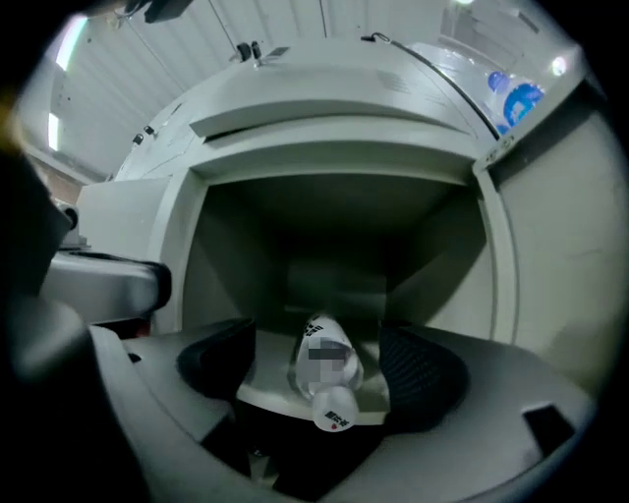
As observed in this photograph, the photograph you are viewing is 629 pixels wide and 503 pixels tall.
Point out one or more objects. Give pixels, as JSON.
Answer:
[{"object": "locker shelf", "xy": [266, 398]}, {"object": "clear plastic bottle", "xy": [325, 365]}]

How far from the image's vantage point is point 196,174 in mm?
111

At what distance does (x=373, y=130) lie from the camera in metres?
0.081

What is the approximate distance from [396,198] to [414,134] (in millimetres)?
115

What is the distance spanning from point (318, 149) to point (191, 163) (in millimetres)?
124

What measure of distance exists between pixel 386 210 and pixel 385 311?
0.341 metres

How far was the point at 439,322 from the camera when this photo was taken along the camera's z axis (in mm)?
163

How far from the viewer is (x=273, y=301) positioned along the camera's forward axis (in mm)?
377

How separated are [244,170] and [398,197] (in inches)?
7.34

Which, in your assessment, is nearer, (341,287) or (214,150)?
(214,150)

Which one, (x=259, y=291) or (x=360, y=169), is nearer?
(x=360, y=169)

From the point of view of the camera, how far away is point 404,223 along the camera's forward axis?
258 millimetres

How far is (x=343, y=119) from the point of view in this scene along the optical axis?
0.087 meters

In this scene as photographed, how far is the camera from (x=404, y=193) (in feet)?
0.549

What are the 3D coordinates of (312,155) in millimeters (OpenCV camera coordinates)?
(-2, -67, 96)

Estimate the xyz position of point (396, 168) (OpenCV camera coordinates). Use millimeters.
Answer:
(60, -59, 93)

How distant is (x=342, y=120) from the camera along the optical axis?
0.087m

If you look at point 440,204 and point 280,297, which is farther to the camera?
point 280,297
